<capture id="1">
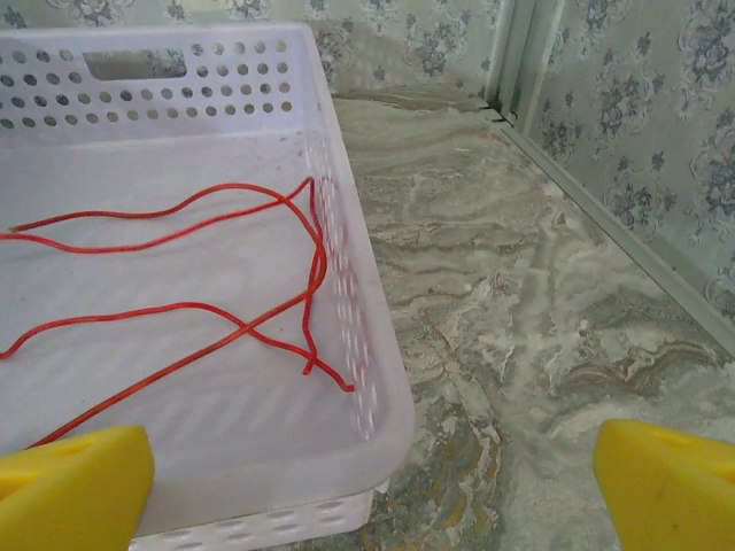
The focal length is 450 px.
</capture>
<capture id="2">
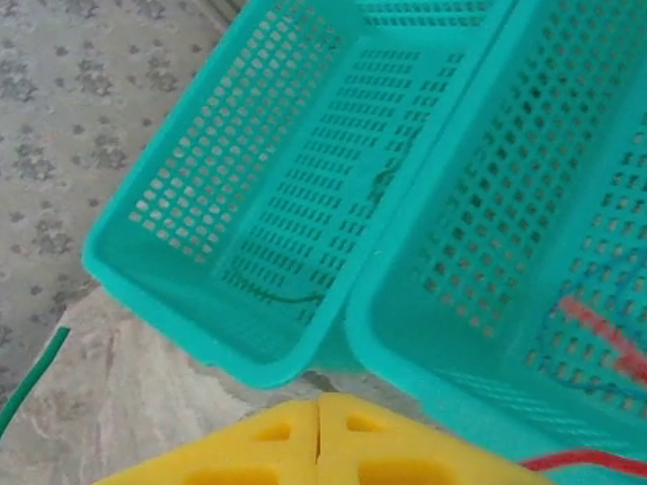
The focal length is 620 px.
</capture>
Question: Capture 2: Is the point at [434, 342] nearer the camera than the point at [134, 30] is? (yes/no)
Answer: yes

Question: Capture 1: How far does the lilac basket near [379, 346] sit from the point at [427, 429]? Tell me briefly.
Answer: Somewhere around 8.1 cm.

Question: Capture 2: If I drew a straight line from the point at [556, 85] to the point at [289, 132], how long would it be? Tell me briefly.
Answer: Roughly 26.3 cm.

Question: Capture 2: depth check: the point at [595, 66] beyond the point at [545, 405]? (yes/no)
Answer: yes

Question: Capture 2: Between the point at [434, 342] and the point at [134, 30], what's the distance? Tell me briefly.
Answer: Roughly 55.4 cm in a straight line.

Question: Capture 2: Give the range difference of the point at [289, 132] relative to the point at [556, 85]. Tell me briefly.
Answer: Approximately 20.3 cm.

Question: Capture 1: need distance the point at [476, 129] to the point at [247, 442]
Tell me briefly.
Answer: Best guess: 31.9 cm.

